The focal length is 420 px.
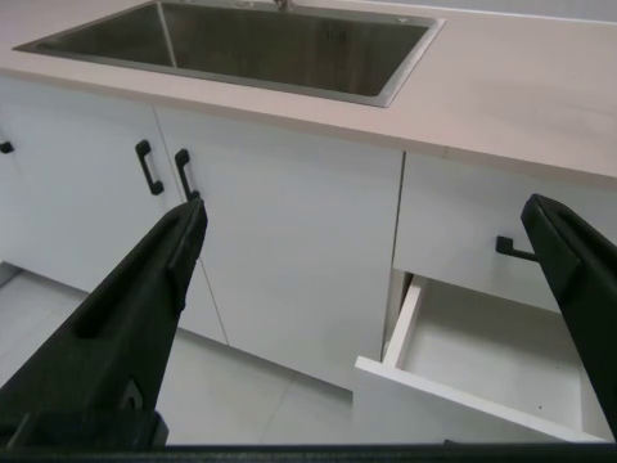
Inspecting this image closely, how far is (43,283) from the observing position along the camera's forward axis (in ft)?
4.171

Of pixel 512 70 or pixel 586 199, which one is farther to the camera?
pixel 512 70

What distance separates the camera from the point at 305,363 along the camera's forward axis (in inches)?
35.34

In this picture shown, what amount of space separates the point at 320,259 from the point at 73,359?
0.601 meters

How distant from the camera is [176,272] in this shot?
106 mm

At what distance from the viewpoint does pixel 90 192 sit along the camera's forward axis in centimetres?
82.2

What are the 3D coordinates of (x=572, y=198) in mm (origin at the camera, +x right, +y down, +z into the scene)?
(291, -36, 443)

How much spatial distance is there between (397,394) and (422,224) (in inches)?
8.56

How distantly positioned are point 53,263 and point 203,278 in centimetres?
49.5

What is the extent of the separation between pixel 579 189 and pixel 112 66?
0.676 metres

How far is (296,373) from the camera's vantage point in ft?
3.333

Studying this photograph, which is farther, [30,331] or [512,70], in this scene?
[30,331]

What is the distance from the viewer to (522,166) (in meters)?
0.429

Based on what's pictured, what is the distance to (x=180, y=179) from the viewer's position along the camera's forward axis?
2.150 ft

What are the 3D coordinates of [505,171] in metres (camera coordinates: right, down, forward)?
(0.221, -0.067, 0.455)

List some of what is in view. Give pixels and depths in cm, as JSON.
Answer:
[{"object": "cabinets", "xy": [275, 245], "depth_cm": 69.5}]

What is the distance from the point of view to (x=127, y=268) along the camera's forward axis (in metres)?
0.098

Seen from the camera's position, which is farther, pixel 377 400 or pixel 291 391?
pixel 291 391
